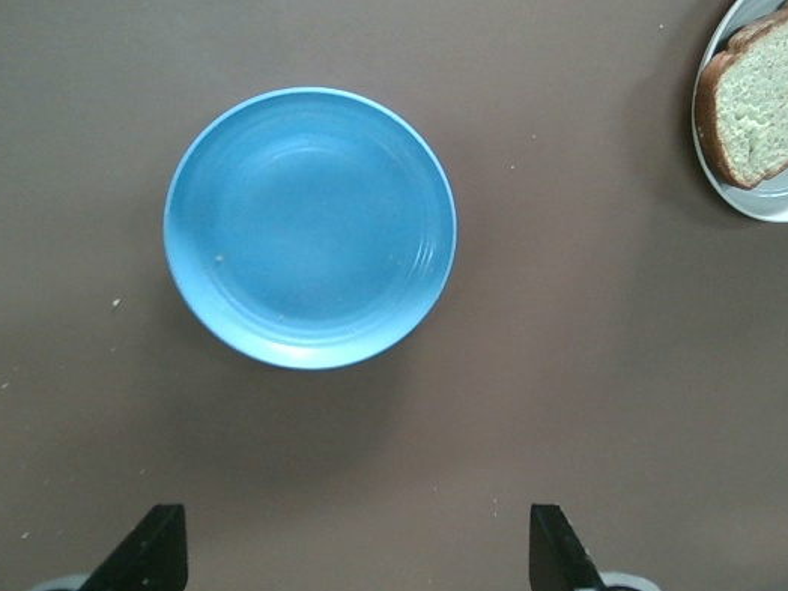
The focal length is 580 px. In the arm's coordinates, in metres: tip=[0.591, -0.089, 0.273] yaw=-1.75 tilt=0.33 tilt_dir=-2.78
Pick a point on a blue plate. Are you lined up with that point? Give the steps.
Blue plate: at (310, 212)
Going straight down, the gripper lands at: (314, 245)
Error right in the image ~ -0.001 m
Error up in the image ~ 0.024 m
Image right, in the arm's axes = (cos(yaw), sin(yaw)) = (cos(-1.75), sin(-1.75)) = (-0.178, -0.984)
Image up, in the arm's axes = (-sin(yaw), cos(yaw)) = (0.984, -0.178)
Move = error right * image right + error up * image up = -0.001 * (-0.178, -0.984) + 0.024 * (0.984, -0.178) = (0.024, -0.003) m
New position = tip + move = (0.591, -0.089) + (0.024, -0.003) = (0.615, -0.092) m
Length of the move = sqrt(0.024**2 + (-0.003)**2) = 0.024 m
Lined up (within 0.02 m)? 0.024 >= 0.02, so no
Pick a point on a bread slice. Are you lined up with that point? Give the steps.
Bread slice: at (781, 89)
Going straight down, the gripper lands at: (314, 245)
Error right in the image ~ 0.340 m
Error up in the image ~ 0.100 m
Image right, in the arm's axes = (cos(yaw), sin(yaw)) = (cos(-1.75), sin(-1.75)) = (-0.178, -0.984)
Image up, in the arm's axes = (-sin(yaw), cos(yaw)) = (0.984, -0.178)
Move = error right * image right + error up * image up = 0.340 * (-0.178, -0.984) + 0.100 * (0.984, -0.178) = (0.038, -0.352) m
New position = tip + move = (0.591, -0.089) + (0.038, -0.352) = (0.629, -0.441) m
Length of the move = sqrt(0.038**2 + (-0.352)**2) = 0.354 m
Lined up (within 0.02 m)? 0.354 >= 0.02, so no
